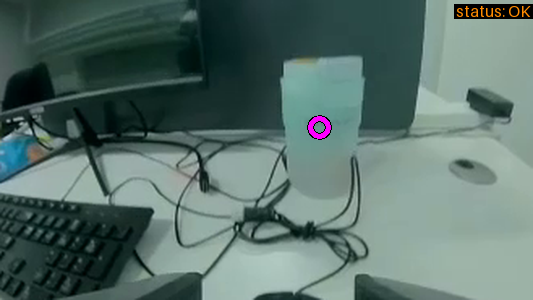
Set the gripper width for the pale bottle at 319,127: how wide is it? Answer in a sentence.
My estimate is 7.1 centimeters.
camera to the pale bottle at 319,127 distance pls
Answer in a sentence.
I'd estimate 22.1 centimeters.
